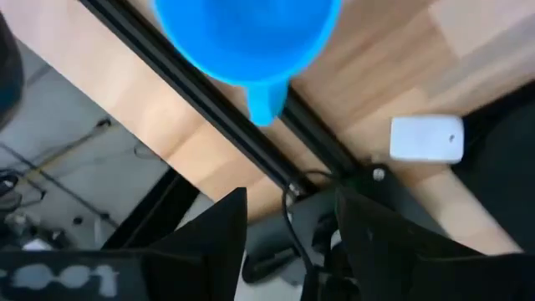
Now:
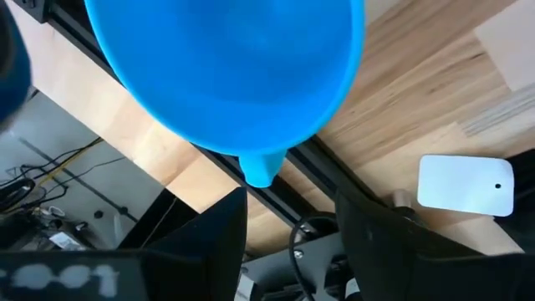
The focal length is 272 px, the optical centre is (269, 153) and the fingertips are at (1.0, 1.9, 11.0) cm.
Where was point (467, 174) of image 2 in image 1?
[428, 130]
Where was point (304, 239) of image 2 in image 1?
[294, 201]
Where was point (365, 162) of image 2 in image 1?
[347, 126]
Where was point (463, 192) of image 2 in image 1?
[425, 144]
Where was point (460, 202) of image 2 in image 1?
[423, 152]
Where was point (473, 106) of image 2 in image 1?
[430, 72]
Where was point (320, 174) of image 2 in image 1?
[311, 136]
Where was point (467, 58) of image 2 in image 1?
[423, 32]
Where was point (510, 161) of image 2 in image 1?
[462, 118]
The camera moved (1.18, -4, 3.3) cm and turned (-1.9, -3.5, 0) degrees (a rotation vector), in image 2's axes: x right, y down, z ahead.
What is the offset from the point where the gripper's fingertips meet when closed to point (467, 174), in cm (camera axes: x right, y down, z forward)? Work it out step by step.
Same point in image 1: (428, 130)
Lens distortion: small
Corrected for the turn = (428, 130) rotated by (1.9, 3.5, 0) degrees = (452, 120)
Shift in y = 120 − 174 = -54 px
Pixels from centre = 120 − 153 = -33 px
Depth = (focal length × move down − pixels from centre × move ahead) ÷ shift = (272 × (-4) − (-33) × 3.3) ÷ (-54) = (-1088 − (-108.9)) ÷ (-54) = -979.1 ÷ (-54) = 18.1 cm
Right of the camera ≈ 13.4 cm
Down from the camera ≈ 1.4 cm
Offset = (right, down, depth) − fingertips = (13.4, 1.4, 18.1) − (1.0, 1.9, 11.0) = (12.4, -0.5, 7.1) cm
Would closing now pinch that exact spot? no
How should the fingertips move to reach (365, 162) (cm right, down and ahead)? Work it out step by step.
Same point in image 1: (347, 126)
Lens distortion: small
Corrected for the turn = (347, 126) rotated by (1.9, 3.5, 0) degrees = (366, 116)
Shift in y = 116 − 162 = -46 px
Pixels from centre = 116 − 153 = -37 px
Depth = (focal length × move down − pixels from centre × move ahead) ÷ shift = (272 × (-4) − (-37) × 3.3) ÷ (-46) = (-1088 − (-122.1)) ÷ (-46) = -965.9 ÷ (-46) = 21.0 cm
Right of the camera = (x − centre x) × depth ÷ focal length = (365 − 269) × 21.0 ÷ 272 = 7.4 cm
Down from the camera = (y − centre y) × depth ÷ focal length = (162 − 153) × 21.0 ÷ 272 = 0.7 cm
Offset = (right, down, depth) − fingertips = (7.4, 0.7, 21.0) − (1.0, 1.9, 11.0) = (6.4, -1.2, 10.0) cm
Would closing now pinch that exact spot? no
